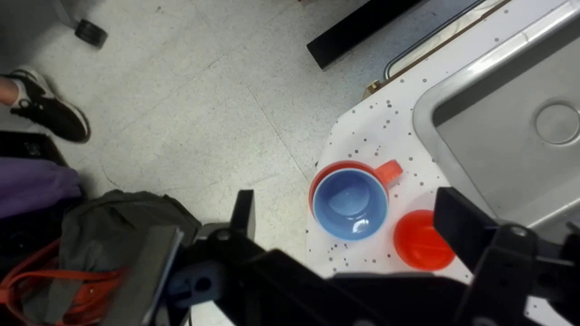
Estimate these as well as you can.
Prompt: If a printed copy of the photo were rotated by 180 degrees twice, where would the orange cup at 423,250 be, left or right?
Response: Right

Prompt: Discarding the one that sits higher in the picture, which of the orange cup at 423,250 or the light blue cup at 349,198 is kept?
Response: The orange cup

